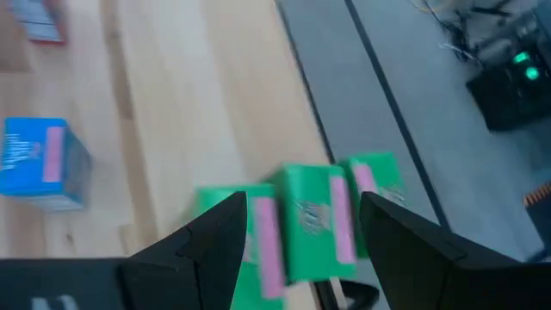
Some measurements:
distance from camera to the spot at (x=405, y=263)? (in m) 0.074 meters
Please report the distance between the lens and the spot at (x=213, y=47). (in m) 0.319 meters
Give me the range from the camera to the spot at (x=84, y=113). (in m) 0.383 meters
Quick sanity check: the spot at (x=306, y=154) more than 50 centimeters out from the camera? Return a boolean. false
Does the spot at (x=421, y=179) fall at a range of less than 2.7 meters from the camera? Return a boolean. true
